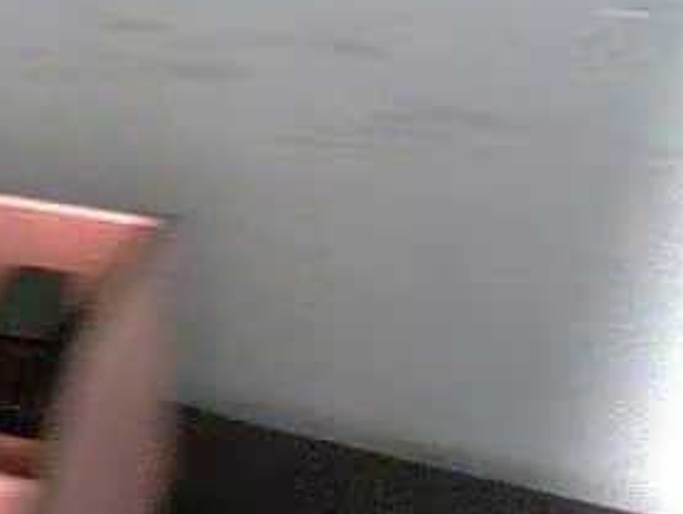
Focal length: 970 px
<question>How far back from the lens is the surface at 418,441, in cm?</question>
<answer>I'd estimate 47.1 centimetres.</answer>
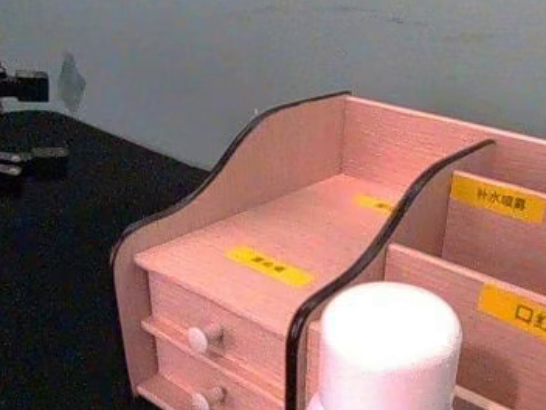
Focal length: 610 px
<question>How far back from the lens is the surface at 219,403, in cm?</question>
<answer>I'd estimate 30.6 centimetres.</answer>
